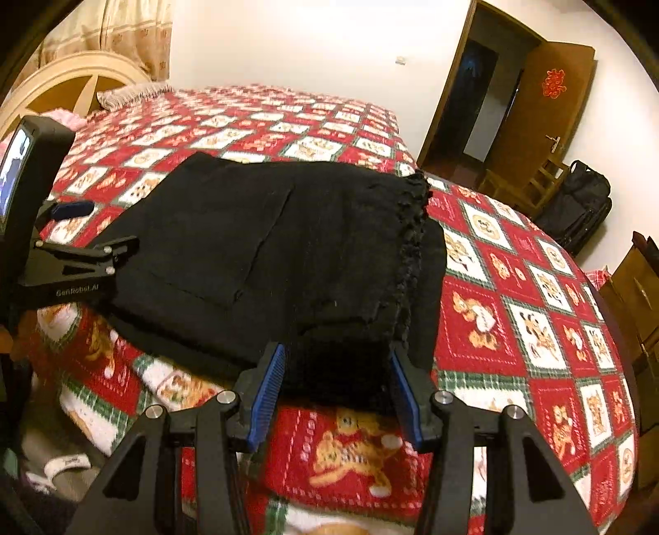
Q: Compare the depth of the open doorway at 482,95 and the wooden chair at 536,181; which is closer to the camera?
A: the wooden chair
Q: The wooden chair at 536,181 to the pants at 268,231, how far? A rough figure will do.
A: Around 2.14 metres, point to point.
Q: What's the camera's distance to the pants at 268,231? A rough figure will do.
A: Approximately 0.18 metres.
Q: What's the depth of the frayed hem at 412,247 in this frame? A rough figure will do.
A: Maybe 0.14 metres.
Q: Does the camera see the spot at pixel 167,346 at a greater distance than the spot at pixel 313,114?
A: no
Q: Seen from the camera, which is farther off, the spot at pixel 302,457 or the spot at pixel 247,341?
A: The spot at pixel 247,341, by depth.
